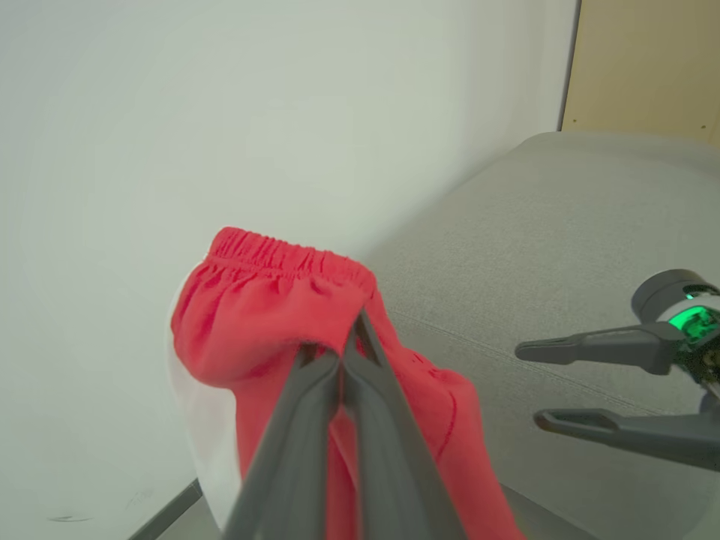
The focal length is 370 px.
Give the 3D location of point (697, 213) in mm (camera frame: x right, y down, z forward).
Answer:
(597, -100, 649)

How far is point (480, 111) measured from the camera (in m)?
1.08

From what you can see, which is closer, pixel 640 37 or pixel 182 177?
pixel 182 177

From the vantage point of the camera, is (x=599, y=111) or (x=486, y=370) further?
(x=599, y=111)

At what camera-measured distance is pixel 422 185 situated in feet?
3.11

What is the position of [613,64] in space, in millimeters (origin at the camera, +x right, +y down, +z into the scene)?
(1090, -888, 1604)

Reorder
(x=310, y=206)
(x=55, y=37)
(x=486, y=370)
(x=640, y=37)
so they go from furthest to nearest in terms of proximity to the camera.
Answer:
(x=640, y=37) → (x=310, y=206) → (x=486, y=370) → (x=55, y=37)

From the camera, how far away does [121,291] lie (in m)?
0.44

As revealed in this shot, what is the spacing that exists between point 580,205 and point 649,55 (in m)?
1.40

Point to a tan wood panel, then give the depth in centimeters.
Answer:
(691, 74), 147.1 centimeters

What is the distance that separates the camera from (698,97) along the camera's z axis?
148.0 cm

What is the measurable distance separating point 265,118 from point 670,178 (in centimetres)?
80.7

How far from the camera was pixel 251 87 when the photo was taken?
52.0 centimetres

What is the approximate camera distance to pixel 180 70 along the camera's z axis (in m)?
0.44

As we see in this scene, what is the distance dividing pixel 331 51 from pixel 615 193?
22.86 inches

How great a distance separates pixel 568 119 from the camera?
5.837 ft

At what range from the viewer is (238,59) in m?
0.49

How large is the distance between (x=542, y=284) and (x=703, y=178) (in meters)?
0.58
